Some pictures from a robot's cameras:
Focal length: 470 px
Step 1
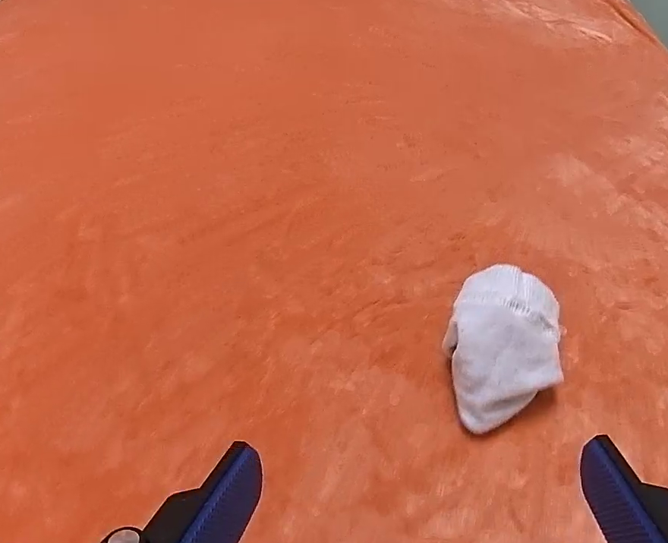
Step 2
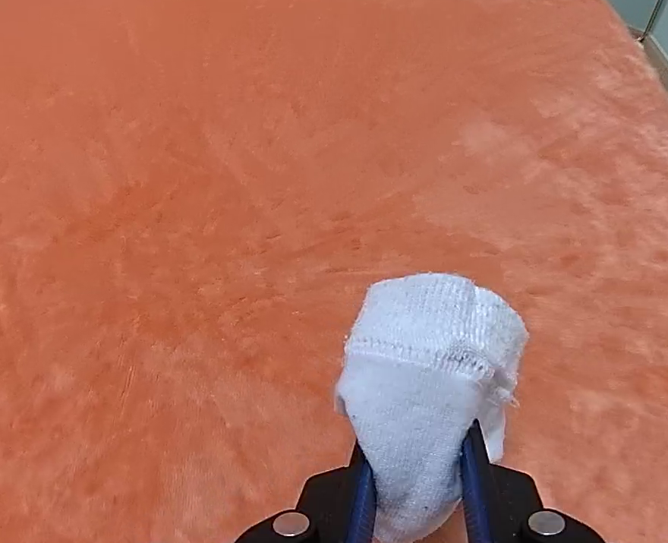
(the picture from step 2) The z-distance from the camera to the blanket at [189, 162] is 27 centimeters.
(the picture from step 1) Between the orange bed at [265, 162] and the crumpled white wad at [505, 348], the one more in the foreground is the crumpled white wad.
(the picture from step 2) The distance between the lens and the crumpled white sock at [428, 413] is 10 centimeters.
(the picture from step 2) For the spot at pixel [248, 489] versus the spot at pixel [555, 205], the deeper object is the spot at pixel [555, 205].
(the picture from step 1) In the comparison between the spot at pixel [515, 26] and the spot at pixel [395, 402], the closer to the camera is the spot at pixel [395, 402].
